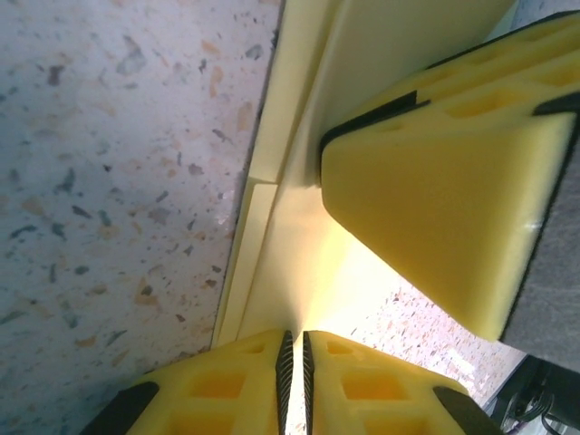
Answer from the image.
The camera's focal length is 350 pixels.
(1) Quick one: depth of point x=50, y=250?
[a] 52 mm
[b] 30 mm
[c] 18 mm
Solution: [a]
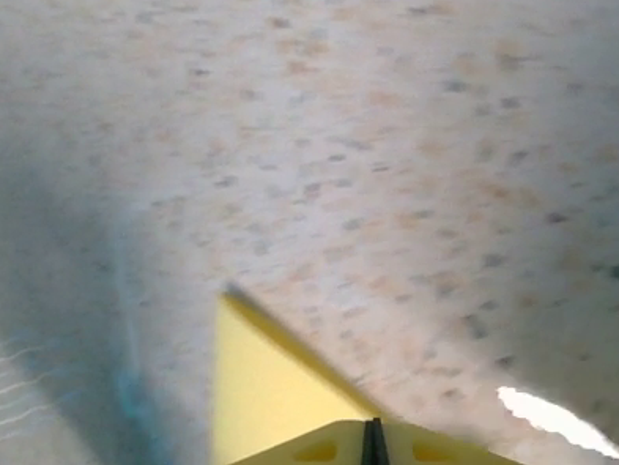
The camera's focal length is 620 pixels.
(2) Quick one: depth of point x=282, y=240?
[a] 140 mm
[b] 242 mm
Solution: [a]
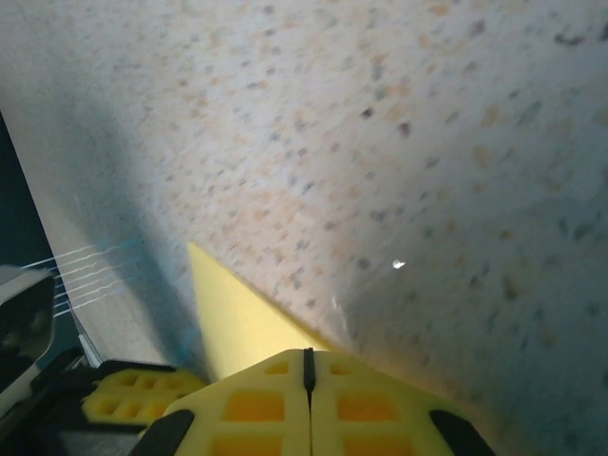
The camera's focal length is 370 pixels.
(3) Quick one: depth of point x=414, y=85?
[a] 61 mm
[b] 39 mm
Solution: [a]
